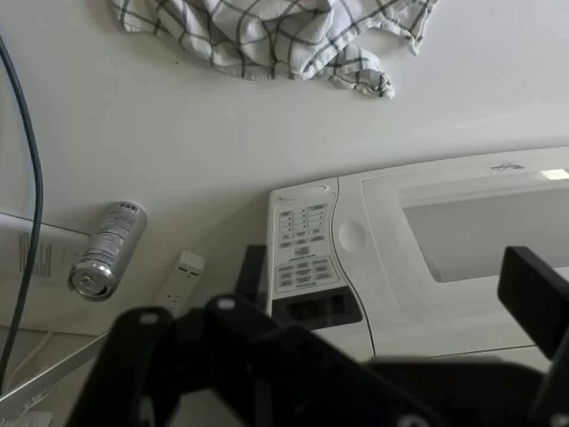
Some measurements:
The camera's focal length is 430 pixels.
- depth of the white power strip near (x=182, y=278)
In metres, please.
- Depth: 0.701 m.
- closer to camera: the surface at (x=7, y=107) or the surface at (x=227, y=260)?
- The surface at (x=7, y=107) is closer to the camera.
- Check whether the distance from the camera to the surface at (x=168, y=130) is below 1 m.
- yes
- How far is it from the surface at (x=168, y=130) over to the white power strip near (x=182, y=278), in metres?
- Roughly 0.243 m in a straight line.
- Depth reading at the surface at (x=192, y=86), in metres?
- The depth is 0.556 m.
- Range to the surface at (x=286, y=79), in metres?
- The camera is 0.549 m from the surface at (x=286, y=79).
